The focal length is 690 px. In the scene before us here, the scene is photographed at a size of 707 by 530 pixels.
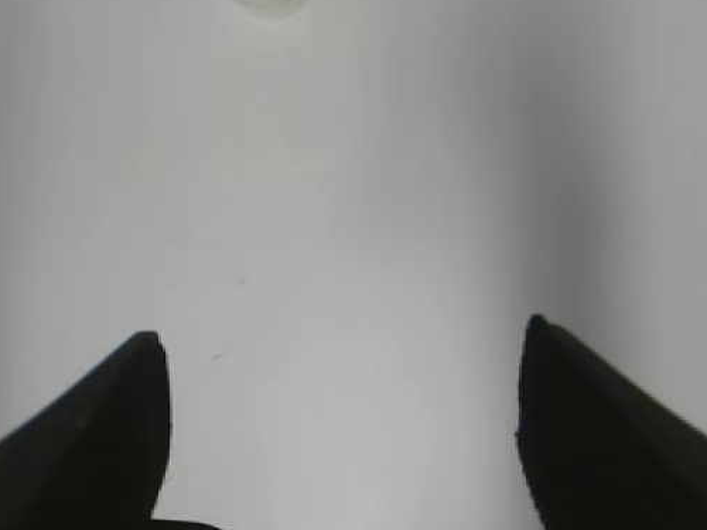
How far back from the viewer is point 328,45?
1.385ft

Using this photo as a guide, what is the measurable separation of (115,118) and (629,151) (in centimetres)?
31.4

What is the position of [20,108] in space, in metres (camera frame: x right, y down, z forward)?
(-0.214, -0.101, 0.443)

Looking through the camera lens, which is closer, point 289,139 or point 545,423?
point 545,423

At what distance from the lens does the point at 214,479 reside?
16.48 inches

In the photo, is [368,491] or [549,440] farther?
[368,491]

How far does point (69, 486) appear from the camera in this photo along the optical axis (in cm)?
8.2

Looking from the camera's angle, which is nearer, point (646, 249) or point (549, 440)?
point (549, 440)

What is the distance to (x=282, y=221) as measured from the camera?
0.421 meters

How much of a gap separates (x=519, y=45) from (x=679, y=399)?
0.221 metres

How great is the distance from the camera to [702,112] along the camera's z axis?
397mm

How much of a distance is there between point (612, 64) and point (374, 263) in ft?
0.598

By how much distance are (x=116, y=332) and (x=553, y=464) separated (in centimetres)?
36.7

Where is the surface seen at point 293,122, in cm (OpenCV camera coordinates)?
(-3.7, -8.8, 42.3)

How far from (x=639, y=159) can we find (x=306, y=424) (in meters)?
0.247

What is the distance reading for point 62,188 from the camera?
0.438 m

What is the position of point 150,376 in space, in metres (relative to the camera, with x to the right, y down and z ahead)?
(-0.032, 0.018, 0.111)

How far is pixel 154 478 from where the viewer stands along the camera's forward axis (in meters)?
0.109

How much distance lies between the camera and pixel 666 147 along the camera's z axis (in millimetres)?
398

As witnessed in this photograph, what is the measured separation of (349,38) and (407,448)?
0.248 metres

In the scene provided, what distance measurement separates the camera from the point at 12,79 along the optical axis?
0.444 metres
